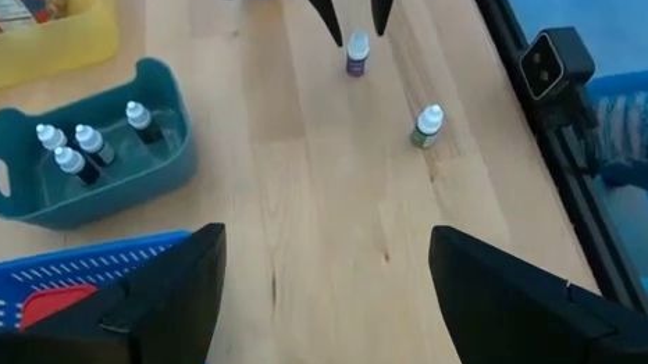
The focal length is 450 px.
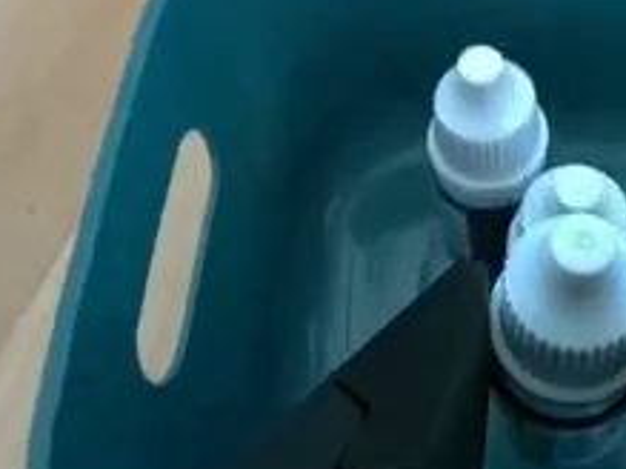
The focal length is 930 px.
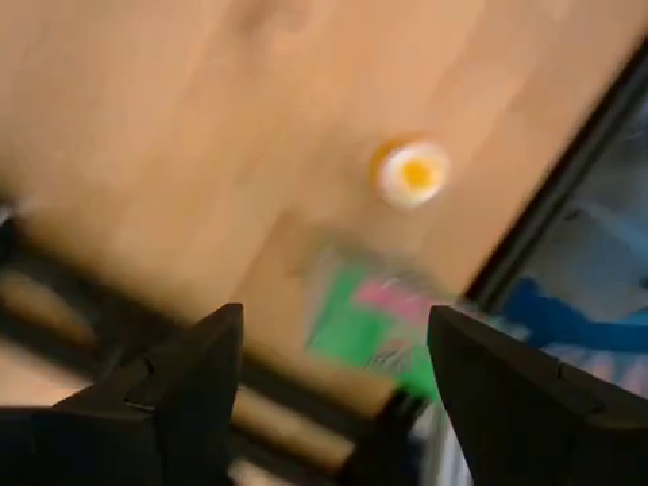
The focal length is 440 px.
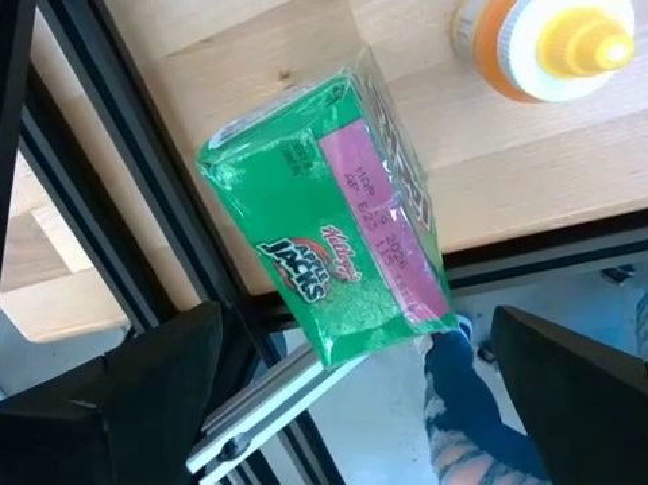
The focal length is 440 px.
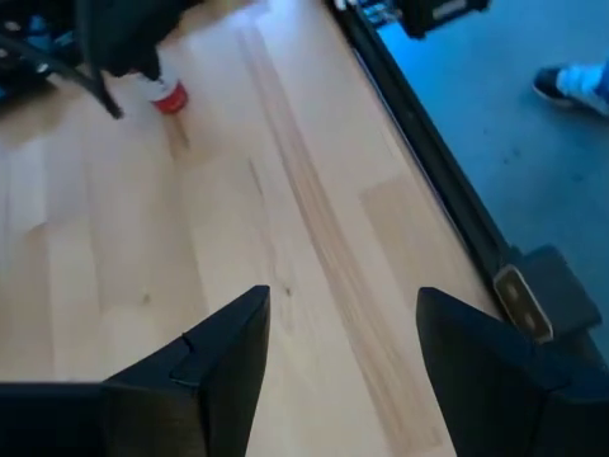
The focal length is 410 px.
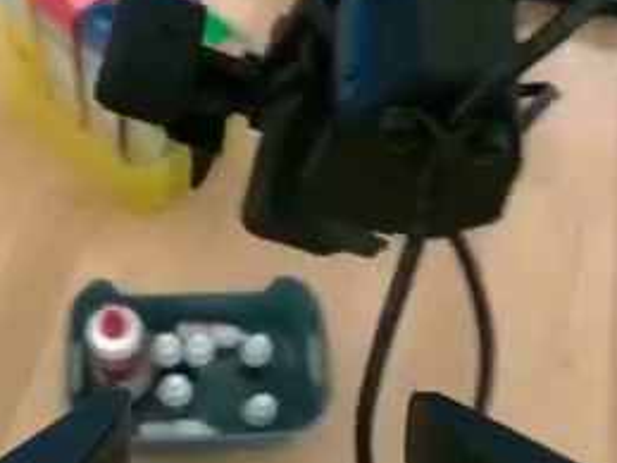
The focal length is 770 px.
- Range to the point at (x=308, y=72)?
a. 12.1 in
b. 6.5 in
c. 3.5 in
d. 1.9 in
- a. 12.1 in
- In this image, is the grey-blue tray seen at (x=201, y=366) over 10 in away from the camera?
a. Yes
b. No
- a. Yes
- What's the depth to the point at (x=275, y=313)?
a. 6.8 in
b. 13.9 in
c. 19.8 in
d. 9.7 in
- c. 19.8 in
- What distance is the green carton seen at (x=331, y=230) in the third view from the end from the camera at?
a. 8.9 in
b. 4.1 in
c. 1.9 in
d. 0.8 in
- b. 4.1 in
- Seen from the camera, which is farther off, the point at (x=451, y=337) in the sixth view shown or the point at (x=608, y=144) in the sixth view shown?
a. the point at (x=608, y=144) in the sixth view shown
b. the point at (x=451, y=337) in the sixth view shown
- a. the point at (x=608, y=144) in the sixth view shown
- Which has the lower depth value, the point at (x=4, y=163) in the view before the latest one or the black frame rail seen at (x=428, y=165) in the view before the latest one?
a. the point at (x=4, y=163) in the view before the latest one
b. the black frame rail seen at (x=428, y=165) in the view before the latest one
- b. the black frame rail seen at (x=428, y=165) in the view before the latest one
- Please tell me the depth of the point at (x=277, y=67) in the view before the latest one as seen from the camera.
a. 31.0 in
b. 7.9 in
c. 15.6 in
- c. 15.6 in
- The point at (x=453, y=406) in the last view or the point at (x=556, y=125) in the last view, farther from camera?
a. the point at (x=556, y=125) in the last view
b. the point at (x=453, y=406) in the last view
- a. the point at (x=556, y=125) in the last view
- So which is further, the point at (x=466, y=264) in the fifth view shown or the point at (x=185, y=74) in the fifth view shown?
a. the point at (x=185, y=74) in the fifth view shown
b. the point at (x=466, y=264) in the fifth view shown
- a. the point at (x=185, y=74) in the fifth view shown
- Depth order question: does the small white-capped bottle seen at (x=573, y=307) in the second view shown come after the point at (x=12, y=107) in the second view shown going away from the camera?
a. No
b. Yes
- a. No
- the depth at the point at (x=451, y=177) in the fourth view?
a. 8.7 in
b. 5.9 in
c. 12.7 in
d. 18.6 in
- a. 8.7 in
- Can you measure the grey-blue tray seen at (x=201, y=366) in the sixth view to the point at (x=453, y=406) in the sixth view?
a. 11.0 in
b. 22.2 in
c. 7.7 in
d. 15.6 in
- d. 15.6 in
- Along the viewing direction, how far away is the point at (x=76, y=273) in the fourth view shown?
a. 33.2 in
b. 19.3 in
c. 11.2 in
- c. 11.2 in
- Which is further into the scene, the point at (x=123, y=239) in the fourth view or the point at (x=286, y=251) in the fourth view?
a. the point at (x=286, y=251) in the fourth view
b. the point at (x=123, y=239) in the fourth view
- b. the point at (x=123, y=239) in the fourth view
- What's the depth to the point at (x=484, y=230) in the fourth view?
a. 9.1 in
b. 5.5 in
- a. 9.1 in
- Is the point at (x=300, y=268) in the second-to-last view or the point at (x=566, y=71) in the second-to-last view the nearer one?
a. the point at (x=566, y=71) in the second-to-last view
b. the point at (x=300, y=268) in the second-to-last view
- b. the point at (x=300, y=268) in the second-to-last view
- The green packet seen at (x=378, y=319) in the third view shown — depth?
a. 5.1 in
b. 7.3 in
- b. 7.3 in
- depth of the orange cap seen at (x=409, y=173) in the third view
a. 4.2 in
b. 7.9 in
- b. 7.9 in
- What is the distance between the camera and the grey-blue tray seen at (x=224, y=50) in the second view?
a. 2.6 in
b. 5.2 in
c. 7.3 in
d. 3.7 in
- b. 5.2 in
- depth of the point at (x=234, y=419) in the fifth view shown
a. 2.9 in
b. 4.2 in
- a. 2.9 in
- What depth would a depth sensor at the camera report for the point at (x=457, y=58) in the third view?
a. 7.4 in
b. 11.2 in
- b. 11.2 in
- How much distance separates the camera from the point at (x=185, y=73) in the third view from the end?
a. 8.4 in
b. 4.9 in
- a. 8.4 in
